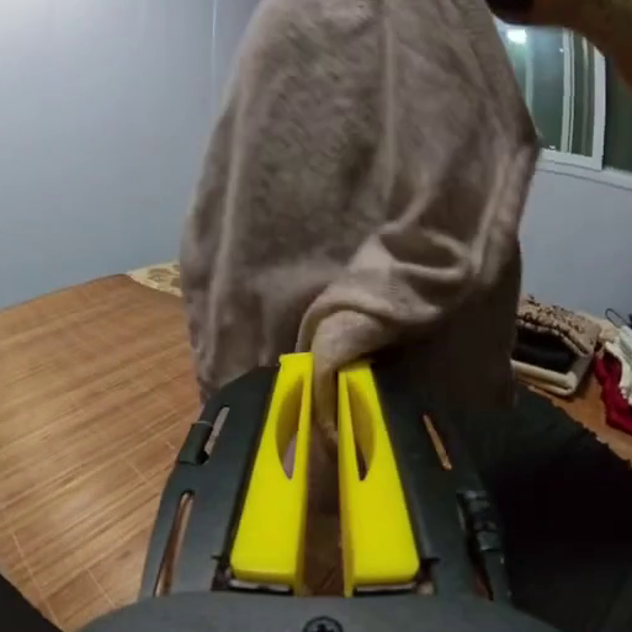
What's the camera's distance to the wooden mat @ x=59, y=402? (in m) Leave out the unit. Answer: 0.72
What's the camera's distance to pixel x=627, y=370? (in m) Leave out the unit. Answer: 0.80
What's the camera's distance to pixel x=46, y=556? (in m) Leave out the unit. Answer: 0.37
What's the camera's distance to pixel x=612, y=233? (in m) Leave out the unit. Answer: 2.03
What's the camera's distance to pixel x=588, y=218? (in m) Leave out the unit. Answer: 2.13
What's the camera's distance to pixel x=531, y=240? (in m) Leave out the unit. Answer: 2.47
